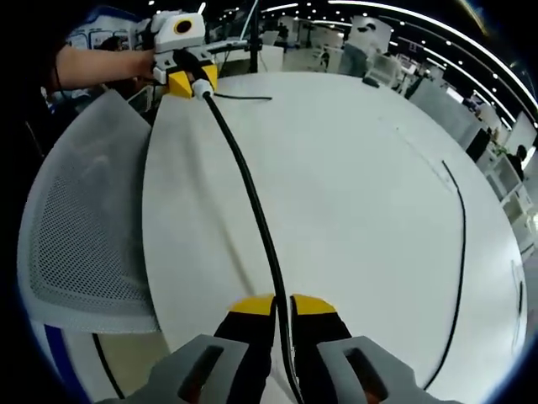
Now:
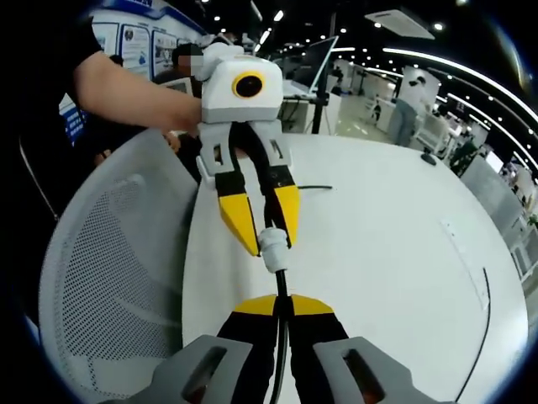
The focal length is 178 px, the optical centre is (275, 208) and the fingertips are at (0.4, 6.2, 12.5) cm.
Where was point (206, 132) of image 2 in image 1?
[159, 57]
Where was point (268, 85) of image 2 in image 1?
[195, 24]
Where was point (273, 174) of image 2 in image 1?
[199, 65]
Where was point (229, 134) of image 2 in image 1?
[173, 55]
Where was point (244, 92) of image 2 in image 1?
[181, 30]
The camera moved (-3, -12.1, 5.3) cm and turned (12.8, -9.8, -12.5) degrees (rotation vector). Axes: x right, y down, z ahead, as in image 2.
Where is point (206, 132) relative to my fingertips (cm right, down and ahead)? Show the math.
Match in image 1: (159, 57)
Lens distortion: too large to triangulate
Depth by eye ≈ 15.0 cm
Right of the camera ≈ -6.6 cm
Down from the camera ≈ -7.3 cm
Offset = (right, down, depth) - fingertips = (-6.6, -7.3, 15.0) - (0.4, 6.2, 12.5) = (-7.0, -13.5, 2.5) cm
Between the fingers? no
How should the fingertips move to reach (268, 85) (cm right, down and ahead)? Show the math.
Match in image 1: (195, 24)
Lens distortion: too large to triangulate
Depth by eye ≈ 13.3 cm
Right of the camera ≈ -0.6 cm
Down from the camera ≈ -11.1 cm
Offset = (right, down, depth) - fingertips = (-0.6, -11.1, 13.3) - (0.4, 6.2, 12.5) = (-1.0, -17.3, 0.8) cm
Between the fingers? no
